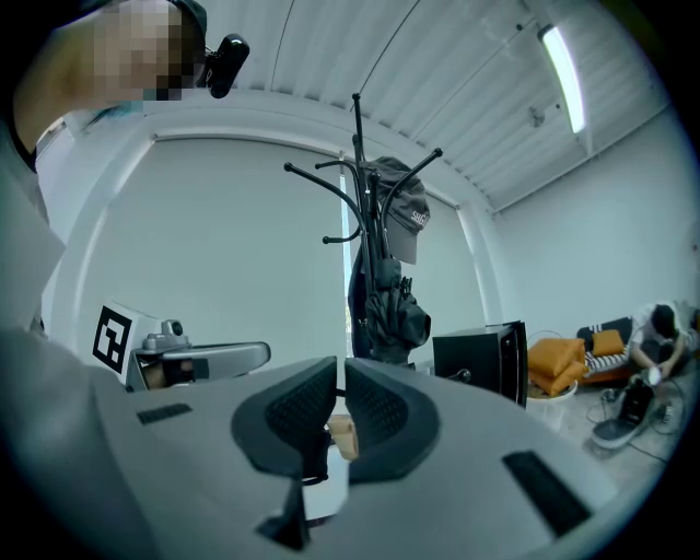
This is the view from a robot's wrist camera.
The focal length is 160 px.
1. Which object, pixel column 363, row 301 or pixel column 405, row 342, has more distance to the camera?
When pixel column 363, row 301 and pixel column 405, row 342 are compared by camera distance, the farther is pixel column 363, row 301.
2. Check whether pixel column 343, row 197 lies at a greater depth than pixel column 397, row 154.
No
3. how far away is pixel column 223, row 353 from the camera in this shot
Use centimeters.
Pixel column 223, row 353 sits 13.0 cm from the camera.
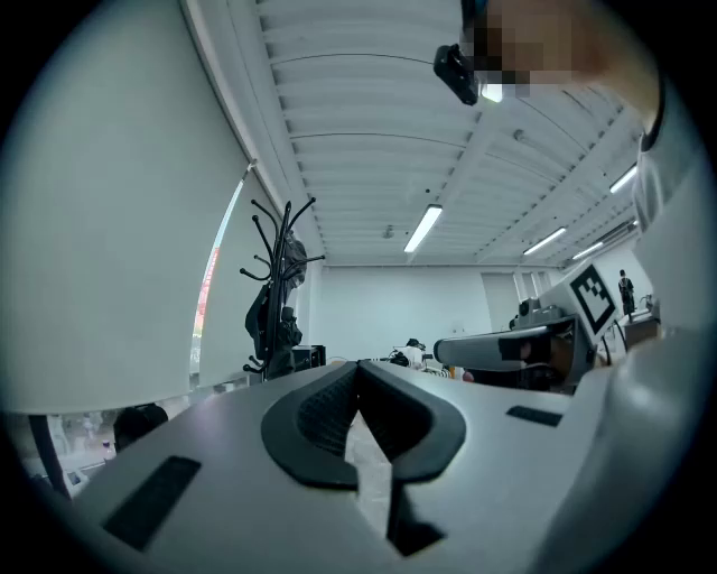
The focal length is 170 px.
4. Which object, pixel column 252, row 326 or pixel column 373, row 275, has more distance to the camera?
When pixel column 252, row 326 and pixel column 373, row 275 are compared by camera distance, the farther is pixel column 373, row 275.
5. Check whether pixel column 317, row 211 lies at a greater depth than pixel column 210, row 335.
Yes
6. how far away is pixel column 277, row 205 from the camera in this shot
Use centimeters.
Pixel column 277, row 205 sits 174.1 cm from the camera.
